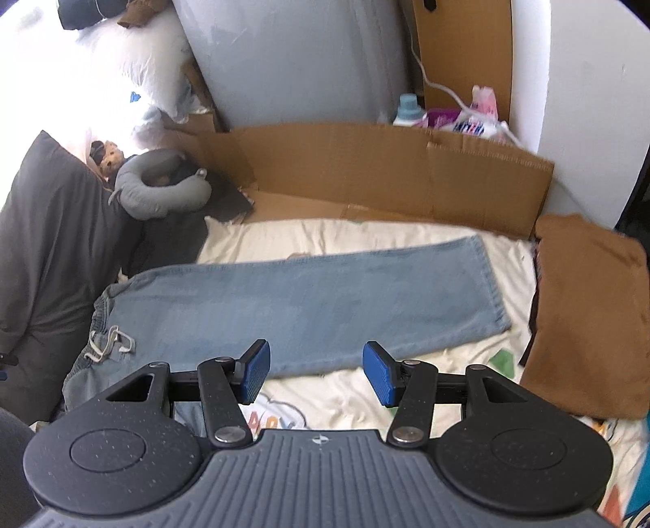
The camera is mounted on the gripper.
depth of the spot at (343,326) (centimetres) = 52.4
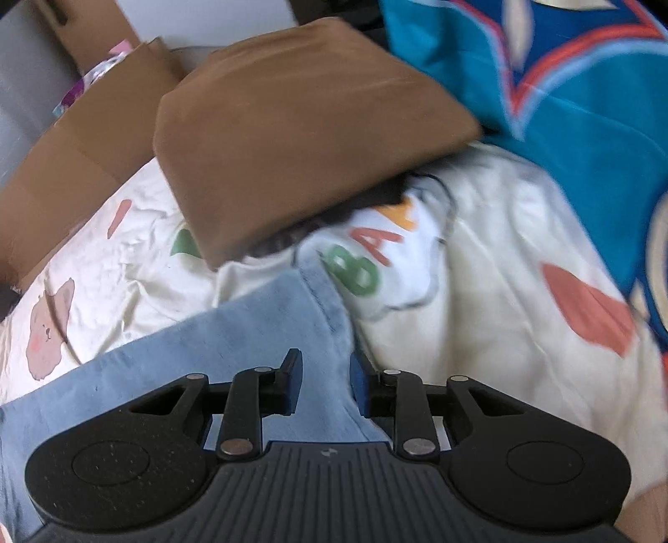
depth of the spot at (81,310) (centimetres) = 31.7
